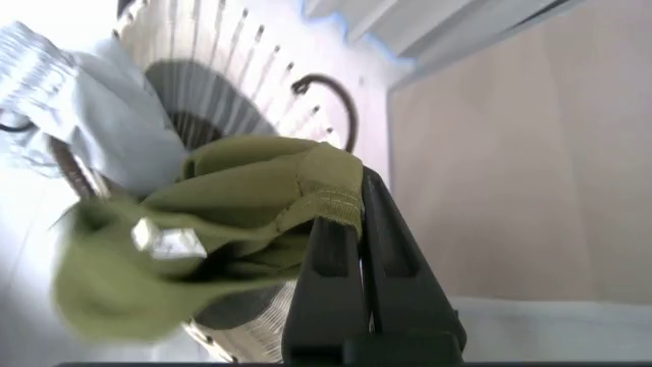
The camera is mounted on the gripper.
camera depth of the surface at (43, 85) (cm):
26.0
the surface at (26, 313) depth from viewpoint (cm):
60.8
the surface at (113, 166) camera depth (cm):
32.3
closer one (the surface at (201, 135), the surface at (205, 46)):
surface at (205, 46)
straight-line distance the surface at (201, 135) to the surface at (26, 313) (cm):
47.4
the surface at (17, 319) camera distance (cm):
60.0
the surface at (113, 166) → the surface at (17, 319) length (cm):
52.7
the surface at (480, 74) z-depth (cm):
103.6
